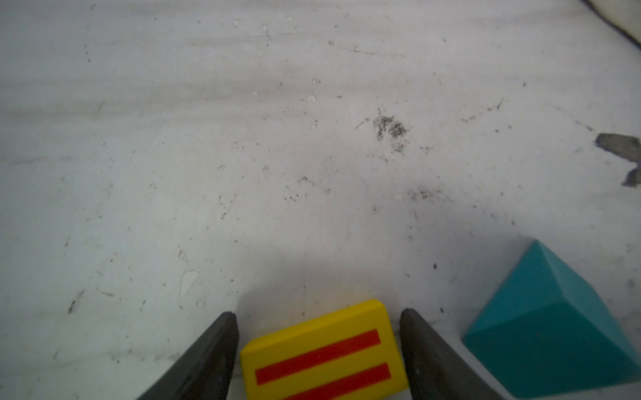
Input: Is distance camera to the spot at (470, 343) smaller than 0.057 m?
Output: No.
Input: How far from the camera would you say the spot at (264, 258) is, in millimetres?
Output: It's about 106 mm away.
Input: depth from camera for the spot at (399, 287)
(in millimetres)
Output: Its depth is about 102 mm.
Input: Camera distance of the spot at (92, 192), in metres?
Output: It's roughly 0.115 m from the lens.
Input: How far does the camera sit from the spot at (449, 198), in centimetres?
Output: Roughly 11.2 cm.
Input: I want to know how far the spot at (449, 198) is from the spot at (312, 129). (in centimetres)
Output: Straight line: 7.7 cm.
